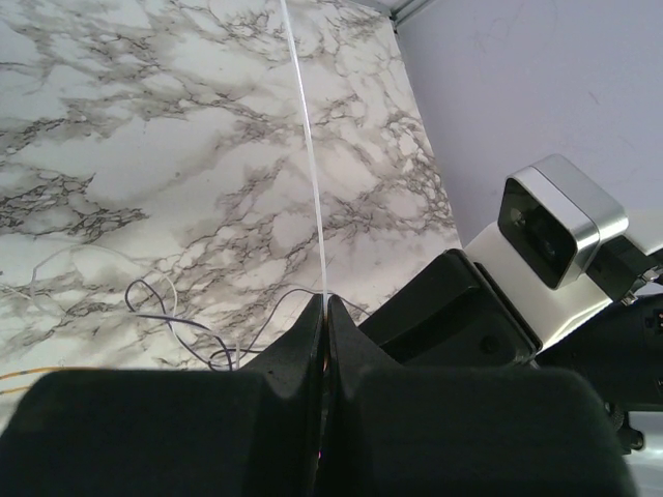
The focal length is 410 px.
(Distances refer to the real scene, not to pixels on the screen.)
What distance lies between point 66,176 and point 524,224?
1.174 ft

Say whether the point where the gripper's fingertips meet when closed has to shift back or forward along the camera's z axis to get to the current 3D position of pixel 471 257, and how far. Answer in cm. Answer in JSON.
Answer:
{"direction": "forward", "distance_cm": 5.3}

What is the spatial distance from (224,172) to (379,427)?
0.450 m

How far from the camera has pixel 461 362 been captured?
0.169 metres

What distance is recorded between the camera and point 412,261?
657 mm

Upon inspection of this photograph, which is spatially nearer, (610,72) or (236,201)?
(236,201)

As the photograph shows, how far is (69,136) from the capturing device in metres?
0.353

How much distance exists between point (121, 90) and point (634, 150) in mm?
719

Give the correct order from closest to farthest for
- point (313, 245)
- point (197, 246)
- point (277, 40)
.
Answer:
point (197, 246) → point (313, 245) → point (277, 40)

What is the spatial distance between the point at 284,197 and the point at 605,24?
0.572 m

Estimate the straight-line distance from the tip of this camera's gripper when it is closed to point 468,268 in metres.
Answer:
0.082

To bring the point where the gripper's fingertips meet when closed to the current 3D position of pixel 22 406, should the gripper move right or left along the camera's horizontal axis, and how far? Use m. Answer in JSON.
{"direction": "left", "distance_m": 0.019}

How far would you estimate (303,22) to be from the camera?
1.969 feet

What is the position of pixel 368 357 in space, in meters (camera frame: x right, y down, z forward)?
(0.008, 0.023, 0.087)

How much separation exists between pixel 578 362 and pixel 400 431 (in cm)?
23.4

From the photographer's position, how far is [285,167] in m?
0.515

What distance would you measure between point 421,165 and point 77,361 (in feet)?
1.986

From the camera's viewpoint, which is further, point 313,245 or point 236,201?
point 313,245

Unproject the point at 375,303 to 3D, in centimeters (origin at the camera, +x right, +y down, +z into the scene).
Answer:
(6.3, 7.6, 57.4)

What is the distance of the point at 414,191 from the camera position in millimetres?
703

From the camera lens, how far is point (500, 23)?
0.719 meters

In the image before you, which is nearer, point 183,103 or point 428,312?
point 428,312

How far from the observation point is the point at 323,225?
1.766ft

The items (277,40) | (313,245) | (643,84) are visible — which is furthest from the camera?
(643,84)

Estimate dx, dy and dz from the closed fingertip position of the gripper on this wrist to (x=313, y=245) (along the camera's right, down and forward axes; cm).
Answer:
(-1.6, -2.3, 37.0)

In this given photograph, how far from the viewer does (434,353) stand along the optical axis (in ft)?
0.577

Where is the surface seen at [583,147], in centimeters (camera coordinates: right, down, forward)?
(42.3, -17.1, 67.2)
